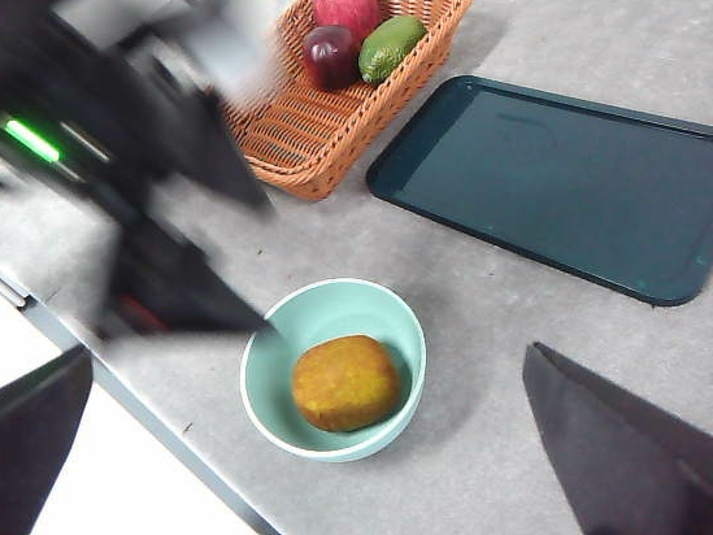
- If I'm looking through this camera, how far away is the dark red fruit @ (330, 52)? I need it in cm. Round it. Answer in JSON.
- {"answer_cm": 57}
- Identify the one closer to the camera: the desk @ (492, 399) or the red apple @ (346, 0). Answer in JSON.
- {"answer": "desk"}
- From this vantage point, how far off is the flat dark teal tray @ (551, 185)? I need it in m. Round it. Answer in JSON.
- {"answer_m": 0.46}
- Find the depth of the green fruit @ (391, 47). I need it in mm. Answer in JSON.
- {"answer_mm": 548}
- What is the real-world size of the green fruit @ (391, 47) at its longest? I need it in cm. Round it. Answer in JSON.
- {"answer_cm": 7}
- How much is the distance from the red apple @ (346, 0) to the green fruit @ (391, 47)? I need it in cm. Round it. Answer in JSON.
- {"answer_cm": 9}
